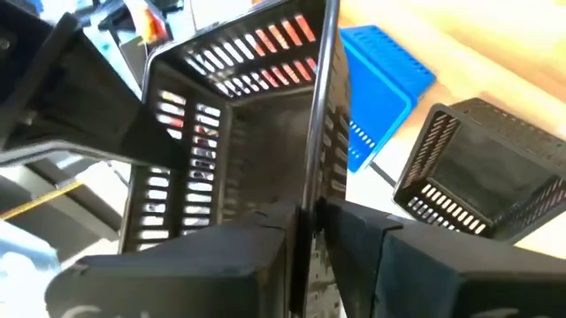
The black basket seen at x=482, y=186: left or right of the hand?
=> Pretty sure it's right.
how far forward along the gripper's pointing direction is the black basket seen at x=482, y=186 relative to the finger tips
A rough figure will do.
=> Around 0.21 m forward.
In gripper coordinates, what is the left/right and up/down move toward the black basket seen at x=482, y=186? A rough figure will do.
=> The gripper should go 0.23 m right and 0.09 m down.
